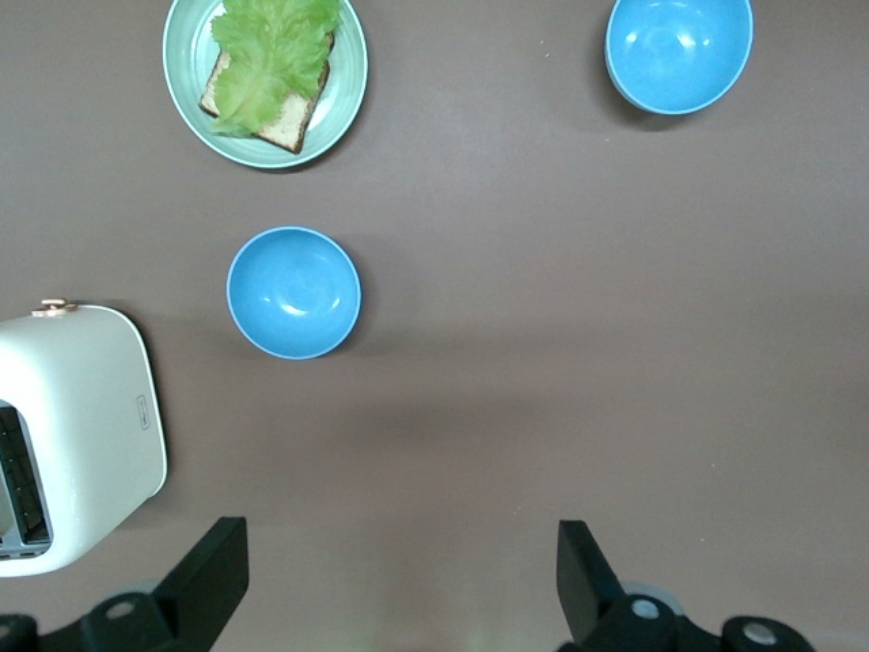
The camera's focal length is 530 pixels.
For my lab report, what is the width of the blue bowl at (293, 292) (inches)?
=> 5.3 inches
